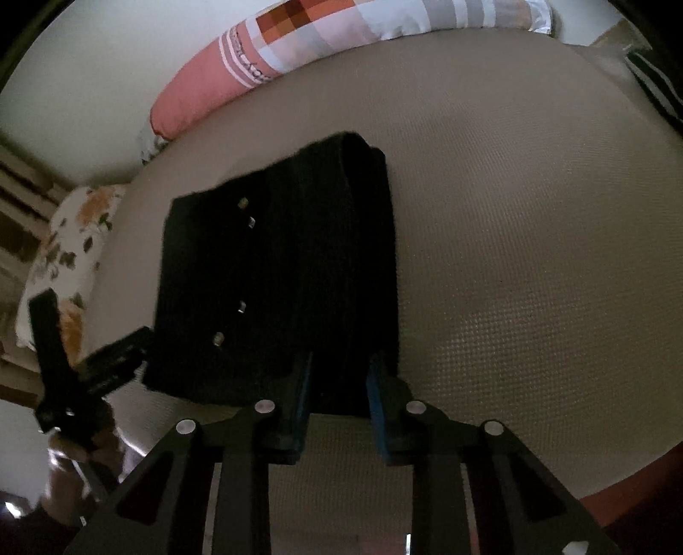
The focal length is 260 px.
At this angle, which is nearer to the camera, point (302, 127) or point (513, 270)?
point (513, 270)

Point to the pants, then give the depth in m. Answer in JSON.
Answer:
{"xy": [281, 278], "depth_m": 0.154}

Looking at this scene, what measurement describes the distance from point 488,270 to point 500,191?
0.214 ft

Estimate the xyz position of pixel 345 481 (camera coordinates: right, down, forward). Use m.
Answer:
(0.003, 0.119, 0.131)

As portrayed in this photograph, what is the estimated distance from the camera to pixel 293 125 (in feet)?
0.927

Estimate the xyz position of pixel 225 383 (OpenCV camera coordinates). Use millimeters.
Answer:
(-77, 63, 158)

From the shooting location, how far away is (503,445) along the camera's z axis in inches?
2.26

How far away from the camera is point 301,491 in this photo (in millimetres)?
138

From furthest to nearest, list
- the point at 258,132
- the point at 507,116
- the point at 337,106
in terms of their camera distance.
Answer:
the point at 258,132 > the point at 337,106 > the point at 507,116

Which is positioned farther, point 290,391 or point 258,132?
point 258,132

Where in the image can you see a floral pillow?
(68, 255)

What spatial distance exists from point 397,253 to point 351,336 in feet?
0.240

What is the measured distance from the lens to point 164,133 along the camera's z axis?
47.9 cm

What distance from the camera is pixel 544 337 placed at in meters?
0.116

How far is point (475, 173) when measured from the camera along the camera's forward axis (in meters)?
0.168

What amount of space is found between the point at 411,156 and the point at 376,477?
0.238 metres

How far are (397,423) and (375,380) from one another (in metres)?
0.023

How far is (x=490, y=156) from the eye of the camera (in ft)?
0.547

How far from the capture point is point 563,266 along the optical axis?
0.122 meters
